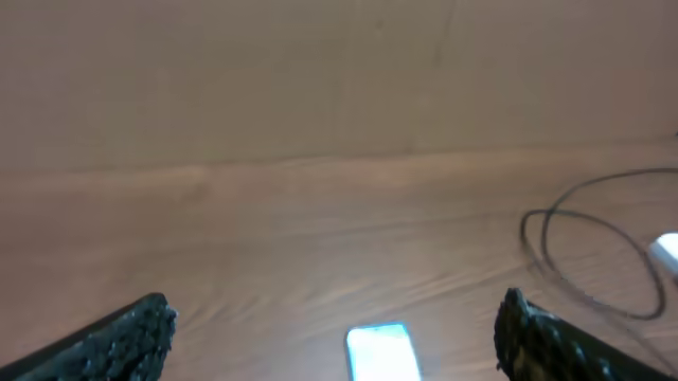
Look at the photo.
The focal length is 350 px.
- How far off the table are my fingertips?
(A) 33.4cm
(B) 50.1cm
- A
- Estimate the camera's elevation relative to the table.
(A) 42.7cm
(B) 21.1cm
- A
